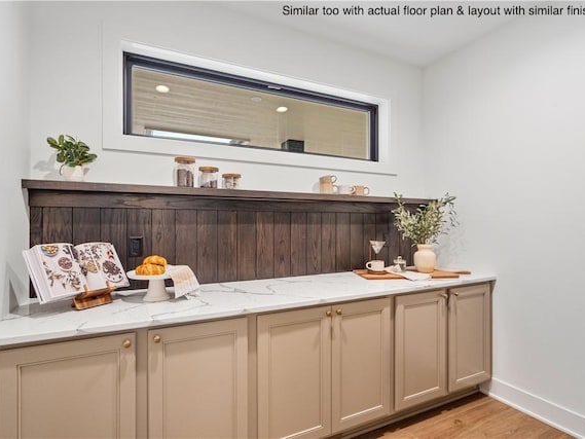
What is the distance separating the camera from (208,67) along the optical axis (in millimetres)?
2010

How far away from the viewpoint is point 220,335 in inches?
53.3

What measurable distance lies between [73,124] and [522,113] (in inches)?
107

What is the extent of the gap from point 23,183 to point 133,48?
965 mm

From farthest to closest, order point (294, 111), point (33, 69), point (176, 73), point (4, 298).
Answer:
point (294, 111) > point (176, 73) > point (33, 69) > point (4, 298)

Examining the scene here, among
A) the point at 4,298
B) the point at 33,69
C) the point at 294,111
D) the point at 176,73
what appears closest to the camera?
the point at 4,298

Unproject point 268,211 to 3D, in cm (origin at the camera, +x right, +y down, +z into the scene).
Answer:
(-16, -5, 208)

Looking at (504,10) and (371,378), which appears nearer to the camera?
(371,378)

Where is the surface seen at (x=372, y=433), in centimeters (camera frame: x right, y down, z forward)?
(46, 123, 181)

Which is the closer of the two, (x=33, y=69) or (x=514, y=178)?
(x=33, y=69)

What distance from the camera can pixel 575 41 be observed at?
6.04 ft

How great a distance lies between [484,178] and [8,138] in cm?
274

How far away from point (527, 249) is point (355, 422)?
1.52 meters

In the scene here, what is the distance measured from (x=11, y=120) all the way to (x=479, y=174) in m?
2.74

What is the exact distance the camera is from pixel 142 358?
1230 mm

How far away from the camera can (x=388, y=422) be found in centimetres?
188

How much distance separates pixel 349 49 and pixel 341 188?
3.58 feet

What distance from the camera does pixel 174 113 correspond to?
6.47 ft

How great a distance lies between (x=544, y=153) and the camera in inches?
77.5

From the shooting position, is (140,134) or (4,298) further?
(140,134)

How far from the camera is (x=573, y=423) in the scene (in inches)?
71.6

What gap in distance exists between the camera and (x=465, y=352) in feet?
6.88

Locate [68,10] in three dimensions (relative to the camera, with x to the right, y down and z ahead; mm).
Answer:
(-1179, -1097, 1624)
